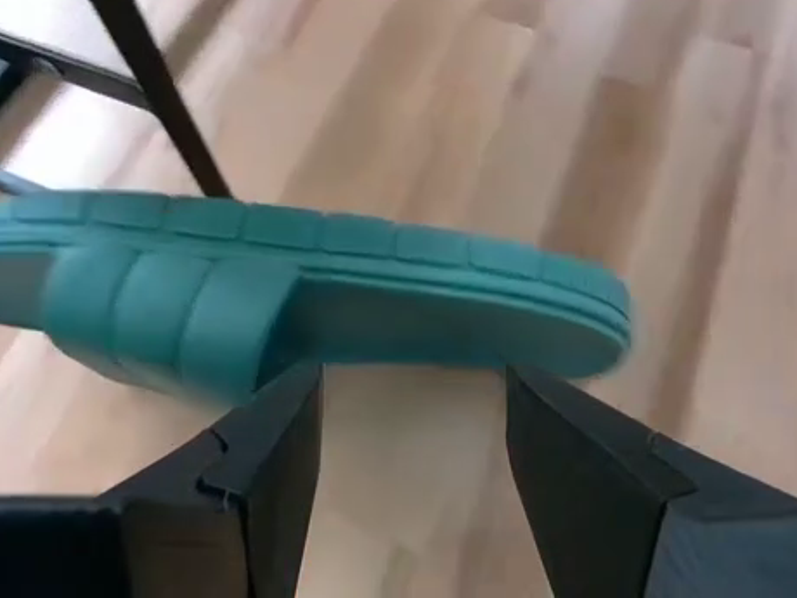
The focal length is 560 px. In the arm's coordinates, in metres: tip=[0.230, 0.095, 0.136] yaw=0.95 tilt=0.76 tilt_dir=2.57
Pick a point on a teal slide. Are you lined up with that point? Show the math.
Teal slide: pixel (92, 276)
Where the gripper would land if lowered vertically: (412, 472)
Offset right in the picture ~ -0.100 m
Offset up in the picture ~ 0.047 m
Picture right, in the arm's axes = (cos(yaw), sin(yaw)) = (cos(0.95), sin(0.95)) = (0.582, 0.813)
Picture up, in the arm's axes = (-sin(yaw), cos(yaw)) = (-0.813, 0.582)
Move = offset right * picture right + offset up * picture up = -0.100 * (0.582, 0.813) + 0.047 * (-0.813, 0.582) = (-0.096, -0.054) m
Target = tip + move = (0.230, 0.095) + (-0.096, -0.054) = (0.134, 0.041) m
Length of the move = sqrt((-0.096)**2 + (-0.054)**2) = 0.110 m
Lined up (within 0.02 m)? 0.110 >= 0.02, so no
